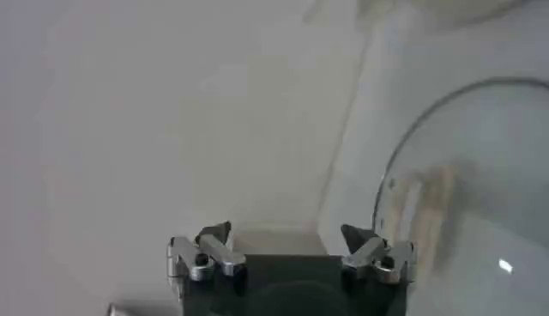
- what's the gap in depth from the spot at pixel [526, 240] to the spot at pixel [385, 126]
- approx. 23 centimeters
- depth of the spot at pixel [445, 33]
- approx. 35 centimeters
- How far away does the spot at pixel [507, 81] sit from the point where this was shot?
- approx. 25 centimeters
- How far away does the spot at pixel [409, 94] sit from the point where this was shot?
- approx. 40 centimeters
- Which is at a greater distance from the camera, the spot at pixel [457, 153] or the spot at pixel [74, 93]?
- the spot at pixel [74, 93]
